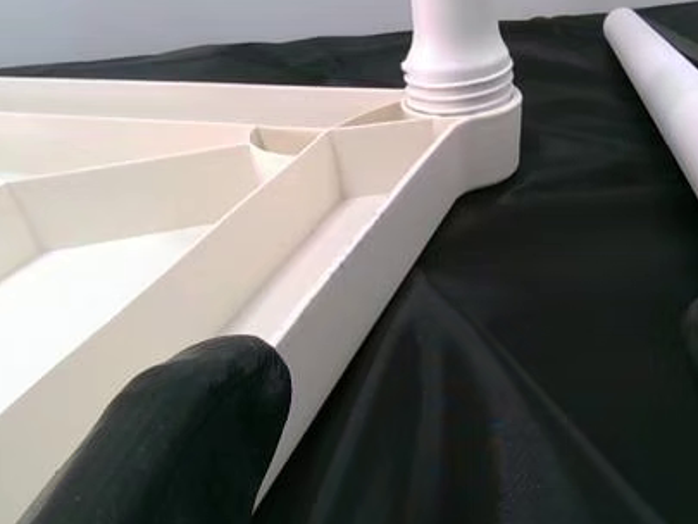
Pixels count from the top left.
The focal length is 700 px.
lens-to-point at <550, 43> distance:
53.1 centimetres
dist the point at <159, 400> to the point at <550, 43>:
52.3 centimetres
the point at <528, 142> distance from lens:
36.2 centimetres
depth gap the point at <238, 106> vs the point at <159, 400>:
28.3 centimetres
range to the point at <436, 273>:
26.2 centimetres
